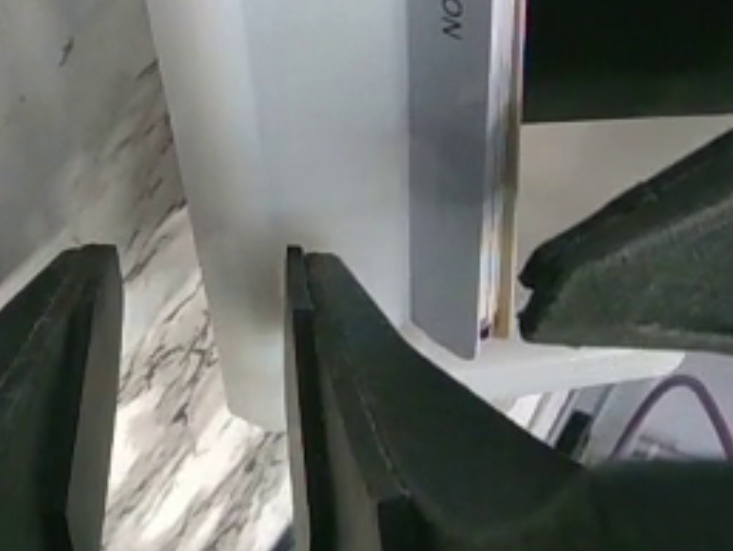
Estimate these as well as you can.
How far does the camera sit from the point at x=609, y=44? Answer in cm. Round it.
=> Roughly 16 centimeters from the viewpoint.
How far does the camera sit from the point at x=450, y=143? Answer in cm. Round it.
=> Roughly 14 centimeters from the viewpoint.
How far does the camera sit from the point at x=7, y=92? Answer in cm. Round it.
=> Roughly 14 centimeters from the viewpoint.
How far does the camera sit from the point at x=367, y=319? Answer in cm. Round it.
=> Roughly 11 centimeters from the viewpoint.
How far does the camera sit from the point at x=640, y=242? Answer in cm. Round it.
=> Roughly 12 centimeters from the viewpoint.
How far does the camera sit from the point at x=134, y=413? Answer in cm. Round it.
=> Roughly 20 centimeters from the viewpoint.
